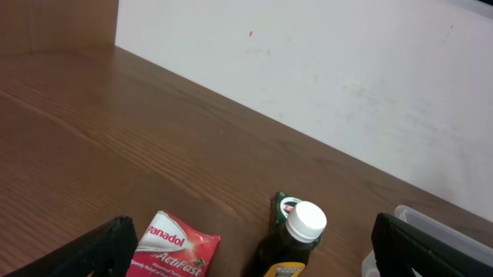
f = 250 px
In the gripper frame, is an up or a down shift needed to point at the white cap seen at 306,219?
You'd move down.
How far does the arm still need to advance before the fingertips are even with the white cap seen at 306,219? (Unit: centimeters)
Still 8.4 centimeters.
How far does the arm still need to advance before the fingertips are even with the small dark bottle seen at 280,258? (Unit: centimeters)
Still 7.8 centimeters.
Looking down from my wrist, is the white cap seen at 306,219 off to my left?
No
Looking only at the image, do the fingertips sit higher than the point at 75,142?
No.
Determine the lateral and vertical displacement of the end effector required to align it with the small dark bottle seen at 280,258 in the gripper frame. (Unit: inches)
It's 1.1 inches right and 4.6 inches down.
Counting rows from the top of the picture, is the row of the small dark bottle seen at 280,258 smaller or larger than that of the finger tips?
The row number is larger for the small dark bottle seen at 280,258.
